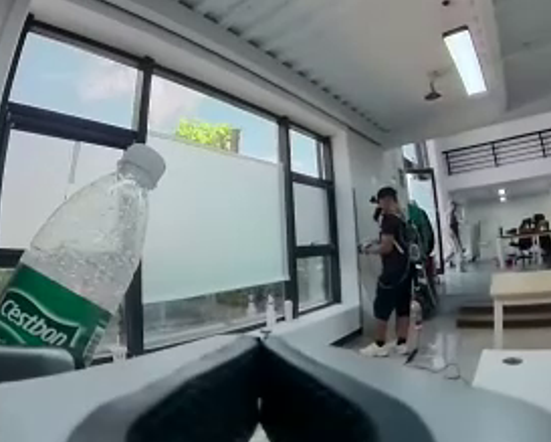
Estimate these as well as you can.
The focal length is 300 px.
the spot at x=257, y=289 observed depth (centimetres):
282
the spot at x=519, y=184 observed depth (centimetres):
425
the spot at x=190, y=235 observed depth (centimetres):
232
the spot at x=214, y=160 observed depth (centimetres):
255
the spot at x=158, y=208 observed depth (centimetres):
211
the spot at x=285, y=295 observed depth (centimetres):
308
